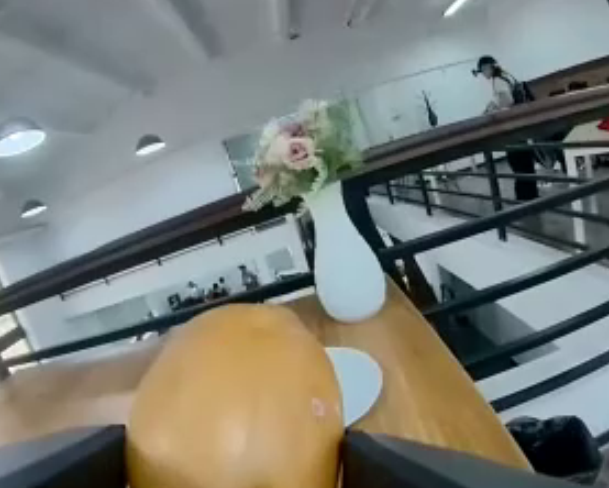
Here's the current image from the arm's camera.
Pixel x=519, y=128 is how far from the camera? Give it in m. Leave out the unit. 0.69
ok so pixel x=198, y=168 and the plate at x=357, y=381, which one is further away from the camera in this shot pixel x=198, y=168
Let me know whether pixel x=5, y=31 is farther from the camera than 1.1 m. yes
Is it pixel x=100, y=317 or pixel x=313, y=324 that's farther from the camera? pixel x=100, y=317
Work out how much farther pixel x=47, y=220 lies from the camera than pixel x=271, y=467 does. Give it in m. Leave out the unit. 5.88
